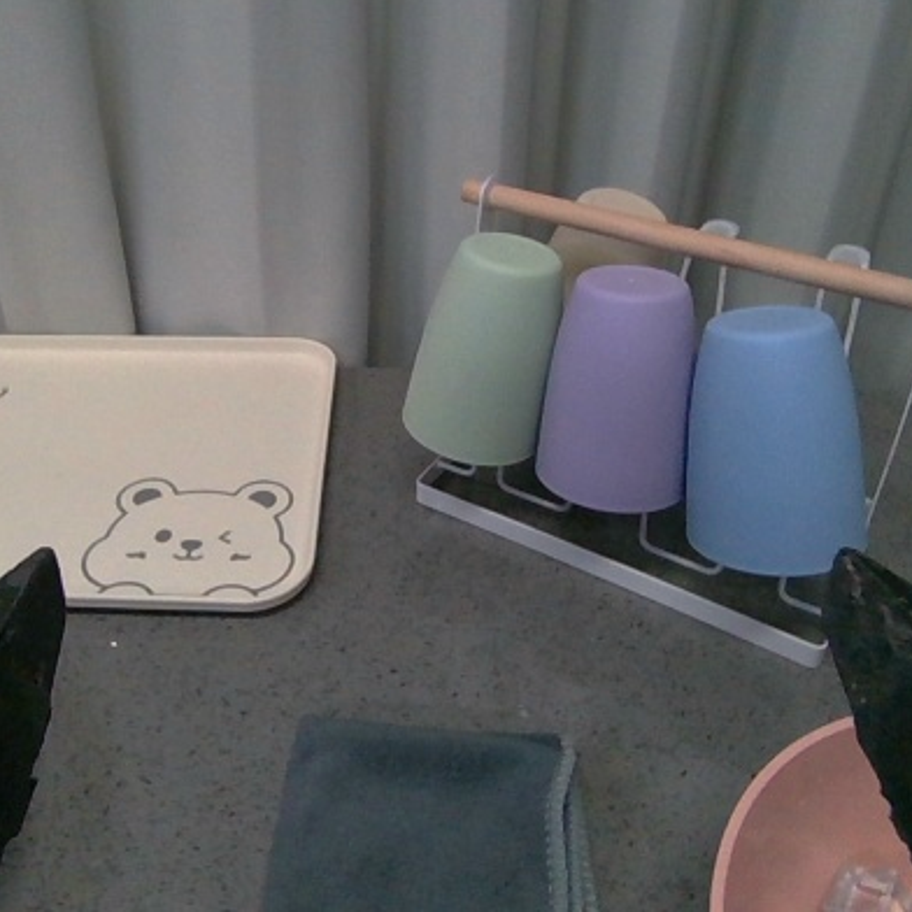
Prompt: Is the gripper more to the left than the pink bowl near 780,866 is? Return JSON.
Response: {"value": true}

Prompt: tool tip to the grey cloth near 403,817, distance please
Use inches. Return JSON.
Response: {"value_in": 12.0}

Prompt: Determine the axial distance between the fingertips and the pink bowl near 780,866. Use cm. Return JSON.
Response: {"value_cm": 9.7}

